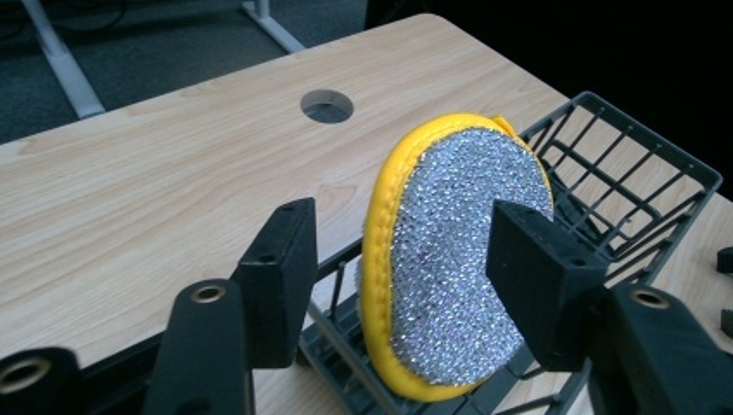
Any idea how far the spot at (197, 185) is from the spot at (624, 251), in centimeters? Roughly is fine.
The direct distance between the spot at (197, 185) and the spot at (624, 251) works out to 31 centimeters.

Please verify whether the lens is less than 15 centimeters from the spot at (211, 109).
nope

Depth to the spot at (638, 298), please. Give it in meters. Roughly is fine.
The spot at (638, 298) sits 0.06 meters from the camera.

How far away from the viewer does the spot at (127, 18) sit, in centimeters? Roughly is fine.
In this image, the depth of the spot at (127, 18) is roughly 146 centimeters.

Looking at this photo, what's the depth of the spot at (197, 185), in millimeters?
The range from the camera to the spot at (197, 185) is 273 millimeters.

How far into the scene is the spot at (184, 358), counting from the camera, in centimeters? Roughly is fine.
Measured from the camera, the spot at (184, 358) is 5 centimeters away.

